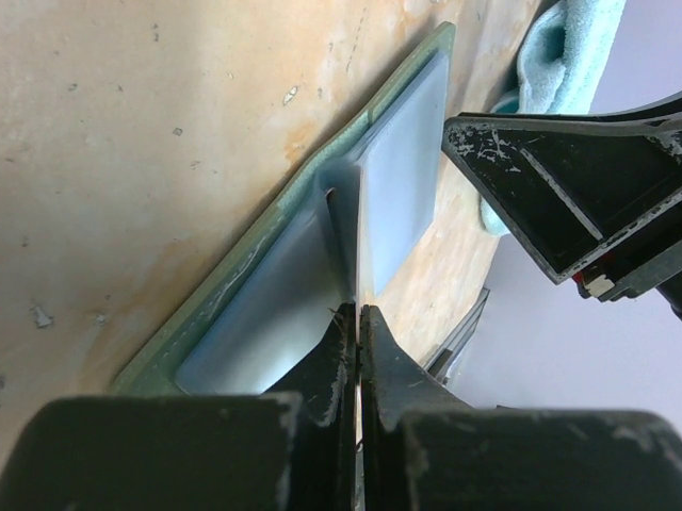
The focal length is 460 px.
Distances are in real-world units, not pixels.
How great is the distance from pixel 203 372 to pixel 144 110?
2.19 inches

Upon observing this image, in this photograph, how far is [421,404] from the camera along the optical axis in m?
0.078

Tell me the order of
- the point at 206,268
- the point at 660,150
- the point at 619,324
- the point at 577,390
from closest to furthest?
the point at 206,268 < the point at 660,150 < the point at 619,324 < the point at 577,390

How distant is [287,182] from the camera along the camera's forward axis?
0.127 meters

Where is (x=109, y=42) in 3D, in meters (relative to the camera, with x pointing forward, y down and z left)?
(0.071, -0.033, 0.035)

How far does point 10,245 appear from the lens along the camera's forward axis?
0.229ft

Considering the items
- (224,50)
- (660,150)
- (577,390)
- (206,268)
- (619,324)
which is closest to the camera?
(224,50)

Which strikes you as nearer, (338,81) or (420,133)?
(338,81)

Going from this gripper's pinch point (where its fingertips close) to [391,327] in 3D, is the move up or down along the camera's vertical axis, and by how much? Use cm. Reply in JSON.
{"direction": "down", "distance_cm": 2.5}

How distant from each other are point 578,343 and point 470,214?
0.417 m

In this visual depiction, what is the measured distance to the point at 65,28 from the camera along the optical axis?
6.5cm

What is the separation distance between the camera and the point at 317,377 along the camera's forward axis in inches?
3.56

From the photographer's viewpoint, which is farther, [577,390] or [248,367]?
[577,390]

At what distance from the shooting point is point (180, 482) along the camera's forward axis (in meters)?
0.031

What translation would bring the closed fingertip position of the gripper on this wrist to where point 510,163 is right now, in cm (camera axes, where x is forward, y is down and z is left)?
(3.6, -5.7, -6.3)

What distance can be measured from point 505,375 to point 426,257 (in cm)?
52.2

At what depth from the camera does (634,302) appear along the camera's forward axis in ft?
2.009

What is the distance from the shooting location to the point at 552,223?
0.184 m

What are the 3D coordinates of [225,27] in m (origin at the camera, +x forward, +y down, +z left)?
(0.089, -0.044, 0.022)

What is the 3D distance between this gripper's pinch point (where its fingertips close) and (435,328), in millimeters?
286

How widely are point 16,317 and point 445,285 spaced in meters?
0.347

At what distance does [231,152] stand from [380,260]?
0.093 meters

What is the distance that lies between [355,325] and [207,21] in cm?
8.2

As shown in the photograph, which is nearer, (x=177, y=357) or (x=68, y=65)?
(x=68, y=65)

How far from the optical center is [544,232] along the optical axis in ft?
0.613

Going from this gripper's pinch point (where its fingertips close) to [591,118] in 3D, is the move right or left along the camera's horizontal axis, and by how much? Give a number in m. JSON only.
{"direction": "right", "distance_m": 0.103}

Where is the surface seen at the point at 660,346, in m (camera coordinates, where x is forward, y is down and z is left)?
(0.608, 0.125, -0.438)
